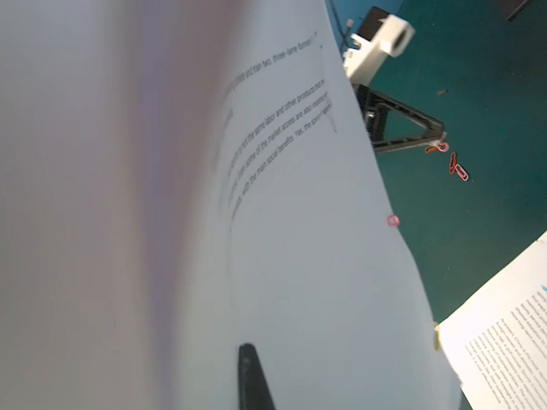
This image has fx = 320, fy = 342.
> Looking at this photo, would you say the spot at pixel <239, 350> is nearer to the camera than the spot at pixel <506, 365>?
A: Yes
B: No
A: Yes
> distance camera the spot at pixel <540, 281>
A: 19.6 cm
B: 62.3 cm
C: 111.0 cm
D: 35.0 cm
D: 35.0 cm
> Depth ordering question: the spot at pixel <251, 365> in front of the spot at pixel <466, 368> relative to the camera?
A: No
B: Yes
B: Yes
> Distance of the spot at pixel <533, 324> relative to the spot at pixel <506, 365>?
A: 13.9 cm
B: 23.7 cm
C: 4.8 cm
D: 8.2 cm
C: 4.8 cm
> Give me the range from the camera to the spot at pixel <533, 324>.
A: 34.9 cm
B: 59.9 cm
A: 34.9 cm
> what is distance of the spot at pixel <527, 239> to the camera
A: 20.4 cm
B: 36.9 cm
B: 36.9 cm
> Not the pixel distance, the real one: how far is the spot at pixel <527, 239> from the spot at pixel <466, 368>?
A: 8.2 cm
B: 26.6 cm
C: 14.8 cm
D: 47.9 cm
C: 14.8 cm
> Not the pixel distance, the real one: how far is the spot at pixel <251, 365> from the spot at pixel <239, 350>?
0.9 cm
